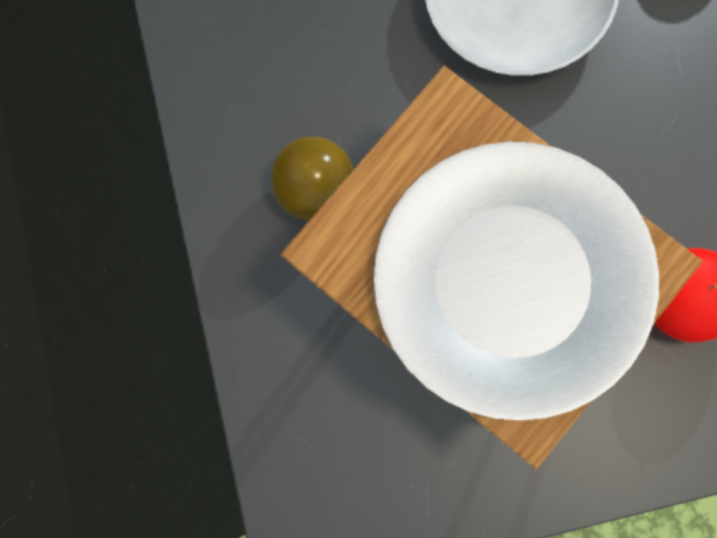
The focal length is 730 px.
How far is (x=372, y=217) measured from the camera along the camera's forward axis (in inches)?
17.45

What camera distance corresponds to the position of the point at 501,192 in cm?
43.1

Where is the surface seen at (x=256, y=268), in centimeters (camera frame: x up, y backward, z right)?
(0.0, -61.5, -8.5)

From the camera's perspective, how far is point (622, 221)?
414mm

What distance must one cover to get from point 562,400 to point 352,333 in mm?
232

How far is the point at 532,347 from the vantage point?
1.363 ft

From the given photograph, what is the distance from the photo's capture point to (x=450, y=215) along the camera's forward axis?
43.1 centimetres

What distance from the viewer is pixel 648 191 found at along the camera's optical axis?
0.595m

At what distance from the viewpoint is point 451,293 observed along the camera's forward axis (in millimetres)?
426

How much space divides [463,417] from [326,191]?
0.207 meters

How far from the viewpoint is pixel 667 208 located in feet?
1.940

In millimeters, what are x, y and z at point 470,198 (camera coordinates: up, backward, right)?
(41, -431, 66)

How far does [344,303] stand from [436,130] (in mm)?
120

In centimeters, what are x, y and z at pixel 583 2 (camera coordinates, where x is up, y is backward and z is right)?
(22.6, -62.0, 19.1)

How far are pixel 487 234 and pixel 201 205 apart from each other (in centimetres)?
29.1

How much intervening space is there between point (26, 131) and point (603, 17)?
620 millimetres

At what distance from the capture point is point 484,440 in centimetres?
57.1
